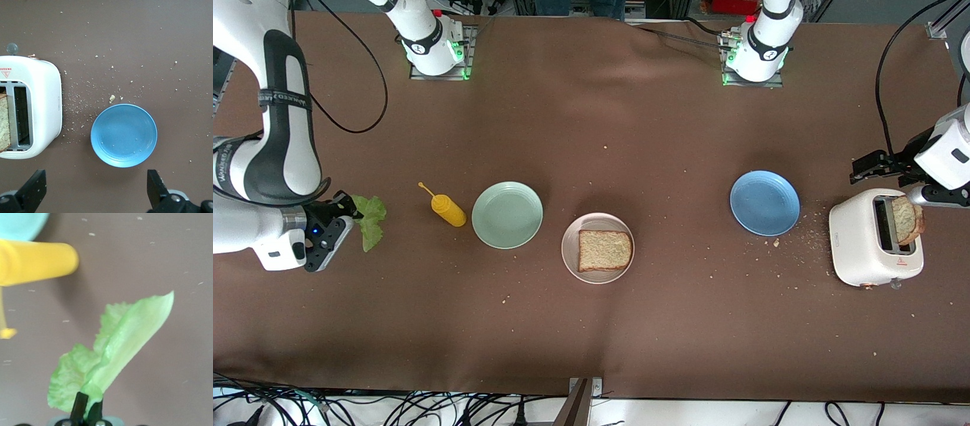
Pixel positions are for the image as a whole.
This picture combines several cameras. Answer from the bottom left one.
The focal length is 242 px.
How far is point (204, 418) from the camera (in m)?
0.360
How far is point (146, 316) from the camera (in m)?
0.166
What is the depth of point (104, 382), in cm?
16.3
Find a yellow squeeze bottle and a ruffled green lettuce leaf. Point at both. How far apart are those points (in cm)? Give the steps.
Yellow squeeze bottle: pixel (25, 262), depth ≈ 24.2 cm
Ruffled green lettuce leaf: pixel (121, 337), depth ≈ 16.7 cm
Gap in the image plane ≈ 11.5 cm
Depth gap = 24.2 - 16.7 = 7.5 cm
Total distance = sqrt(gap in the image plane^2 + depth gap^2) = sqrt(11.5^2 + 7.5^2) = 13.7 cm
